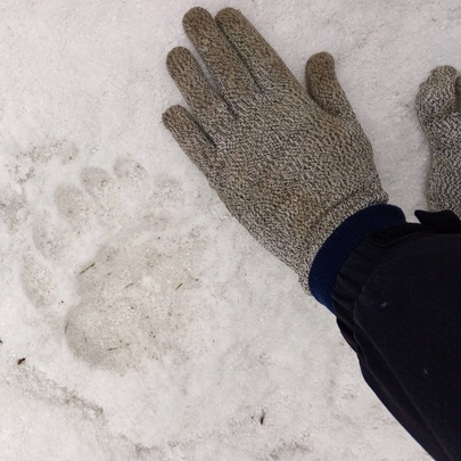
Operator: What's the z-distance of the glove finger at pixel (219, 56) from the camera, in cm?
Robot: approx. 61.8 centimetres
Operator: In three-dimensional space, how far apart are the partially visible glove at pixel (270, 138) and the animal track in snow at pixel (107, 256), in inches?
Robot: approx. 6.3 inches
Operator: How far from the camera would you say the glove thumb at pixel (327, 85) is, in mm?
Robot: approx. 618 millimetres
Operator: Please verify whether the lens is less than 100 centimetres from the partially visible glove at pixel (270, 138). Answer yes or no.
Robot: yes
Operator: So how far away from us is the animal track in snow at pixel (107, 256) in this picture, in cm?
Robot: approx. 65.0 centimetres
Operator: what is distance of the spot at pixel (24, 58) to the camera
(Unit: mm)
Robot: approx. 631 millimetres
